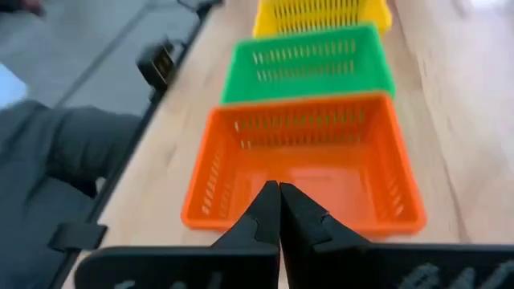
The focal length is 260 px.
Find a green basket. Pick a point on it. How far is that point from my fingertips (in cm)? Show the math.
Where the fingertips would meet: at (280, 191), depth ≈ 10.9 cm
Green basket: at (331, 61), depth ≈ 30.7 cm
Forward = object depth - fingertip depth = 30.7 - 10.9 = 19.8 cm
Right of the fingertips ≈ 8.0 cm
Down from the fingertips ≈ -12.0 cm
Distance = √(forward² + right² + down²) = √(19.8² + 8.0² + (-12.0)²) = 24.5 cm
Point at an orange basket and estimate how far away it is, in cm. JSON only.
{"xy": [320, 144], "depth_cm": 26.2}
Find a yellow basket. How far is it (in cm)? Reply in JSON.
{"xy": [286, 16], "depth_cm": 37.7}
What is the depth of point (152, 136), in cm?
33.6
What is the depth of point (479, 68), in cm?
29.3
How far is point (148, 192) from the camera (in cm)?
28.1
